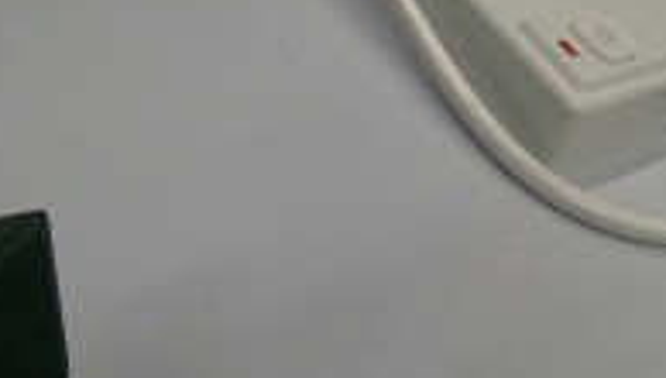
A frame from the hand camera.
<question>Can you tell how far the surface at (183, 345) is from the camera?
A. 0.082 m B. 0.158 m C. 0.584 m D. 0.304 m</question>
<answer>B</answer>
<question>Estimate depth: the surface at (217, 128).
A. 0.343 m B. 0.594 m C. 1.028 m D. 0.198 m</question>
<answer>D</answer>
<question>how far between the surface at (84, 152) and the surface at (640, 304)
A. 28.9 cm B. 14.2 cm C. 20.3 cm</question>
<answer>B</answer>
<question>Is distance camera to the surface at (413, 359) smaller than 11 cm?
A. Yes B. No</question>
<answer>B</answer>
